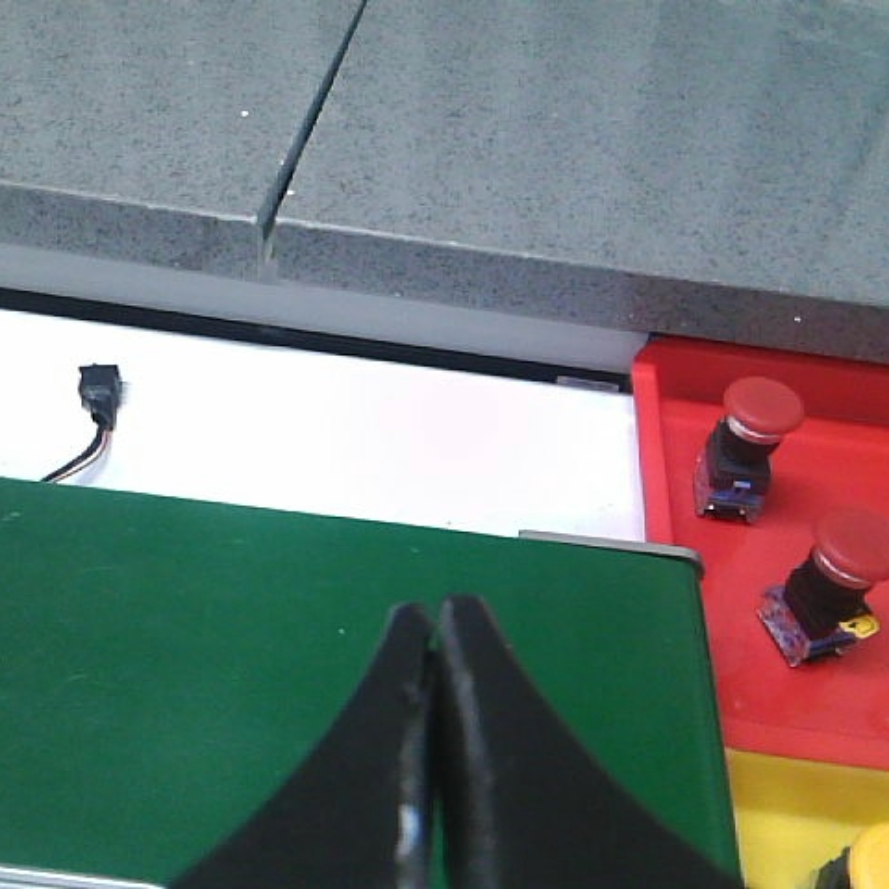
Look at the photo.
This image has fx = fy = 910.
Would packing the round red-capped push button at x=856, y=541 away shrink the tally of items left of the gripper in the camera's view?
no

Which side of the gripper, left or right, faces away from the round red-capped push button at x=856, y=541 in the camera image?
left

